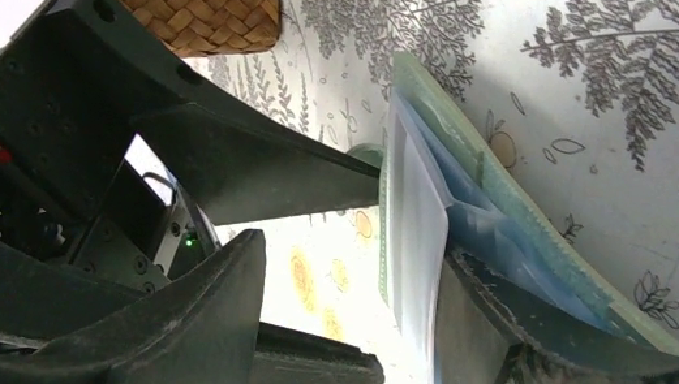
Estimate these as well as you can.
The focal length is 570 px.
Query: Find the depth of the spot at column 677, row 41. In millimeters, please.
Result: I'd say 100 mm.
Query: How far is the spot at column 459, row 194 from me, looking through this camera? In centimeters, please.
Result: The depth is 14.4 cm.
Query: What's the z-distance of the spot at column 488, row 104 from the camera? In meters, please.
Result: 0.150 m, roughly.
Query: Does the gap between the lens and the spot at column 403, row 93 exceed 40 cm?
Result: No.
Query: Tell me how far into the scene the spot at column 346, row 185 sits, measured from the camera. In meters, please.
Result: It's about 0.200 m away.
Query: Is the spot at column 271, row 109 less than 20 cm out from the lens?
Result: No.
